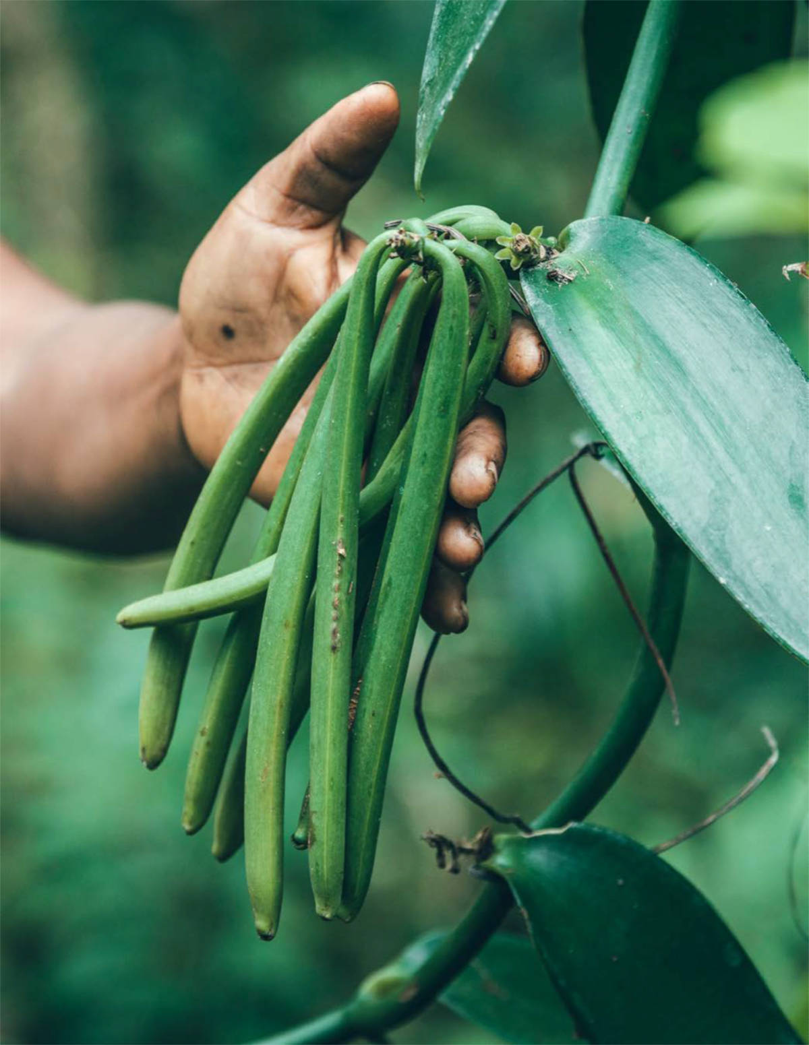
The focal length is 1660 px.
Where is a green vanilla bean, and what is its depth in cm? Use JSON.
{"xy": [286, 658], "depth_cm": 41.9}
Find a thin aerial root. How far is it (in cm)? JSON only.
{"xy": [626, 595], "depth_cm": 50.7}
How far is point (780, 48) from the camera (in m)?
0.568
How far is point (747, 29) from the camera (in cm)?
56.5
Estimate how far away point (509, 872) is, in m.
0.493
